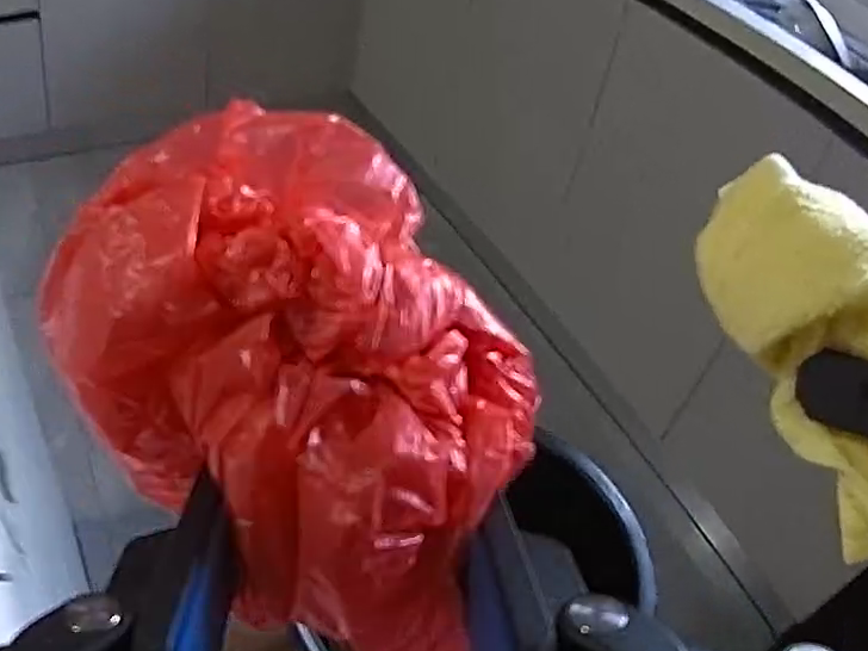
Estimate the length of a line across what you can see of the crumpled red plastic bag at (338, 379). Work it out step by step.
Real span ≈ 6.5 cm
Endpoints: (165, 508), (468, 284)
Span in pixels = √((468 - 165)² + (508 - 284)²) = 377 px
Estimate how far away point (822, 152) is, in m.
0.811
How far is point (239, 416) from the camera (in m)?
0.103
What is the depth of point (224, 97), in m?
1.913
